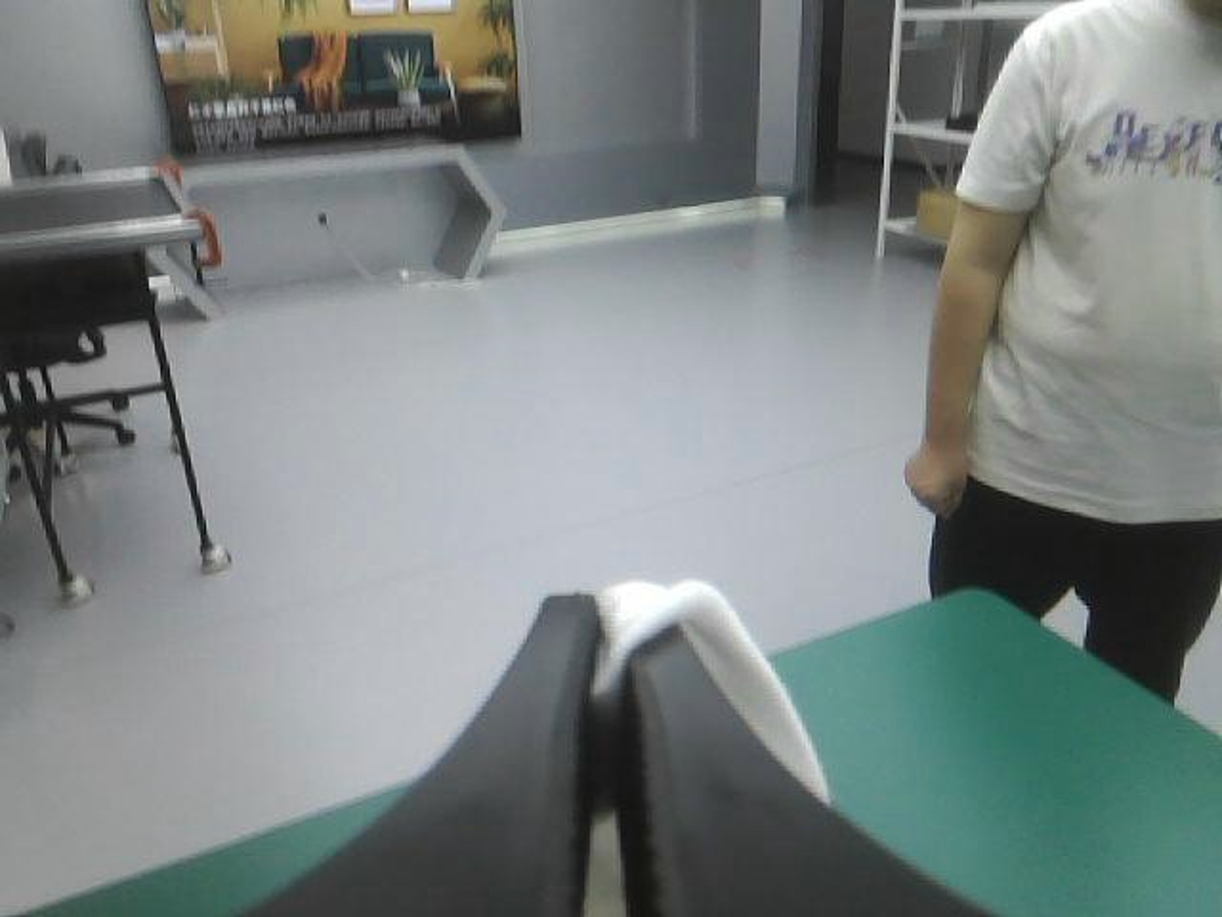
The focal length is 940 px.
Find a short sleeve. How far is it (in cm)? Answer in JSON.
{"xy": [1007, 167], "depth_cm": 97.9}
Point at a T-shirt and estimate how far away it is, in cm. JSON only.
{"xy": [1096, 411], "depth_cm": 102.8}
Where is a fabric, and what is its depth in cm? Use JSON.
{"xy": [1148, 581], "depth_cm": 112.8}
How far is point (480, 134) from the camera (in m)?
4.350
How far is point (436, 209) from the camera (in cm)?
464.4
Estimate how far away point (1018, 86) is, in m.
0.956
